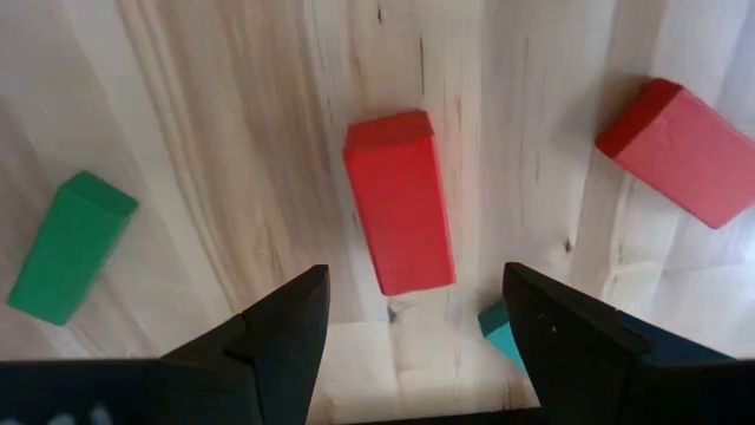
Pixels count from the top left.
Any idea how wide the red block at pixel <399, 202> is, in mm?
29 mm.

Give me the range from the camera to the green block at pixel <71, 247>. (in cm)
16 cm.

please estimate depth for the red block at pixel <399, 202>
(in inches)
5 in.

